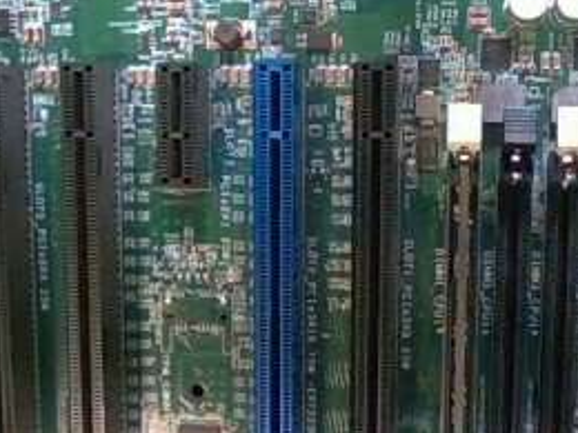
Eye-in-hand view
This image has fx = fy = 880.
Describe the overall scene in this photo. The photo is a close-up of a green circuit board with several long expansion slots running vertically. Most of the slots are black and one is blue, with narrower memory slots on the right. Small electronic components and white printed labels fill the spaces between them.
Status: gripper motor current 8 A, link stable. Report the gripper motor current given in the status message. The gripper motor current is 8 A.
Please compute the straight-line distance between the point @ (x=459, y=329) and point (x=281, y=67). I need it in centimeters. Just the number. 6.4
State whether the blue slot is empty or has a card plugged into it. The blue slot is empty.
Between the blue socket @ (x=270, y=272) and point (x=499, y=323), what's the distance? I need it in centimeters. Just the number. 4.9
Point (x=532, y=256) is how far from the camera? I need it in centimeters. Just the number. 17.8
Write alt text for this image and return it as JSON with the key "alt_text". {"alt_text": "Close-up of a green computer motherboard with black and blue expansion slots and memory slots on the right"}
What depth would a depth sensor at the camera report for the blue socket @ (x=270, y=272)? I need it in centimeters. Just the number. 18.0
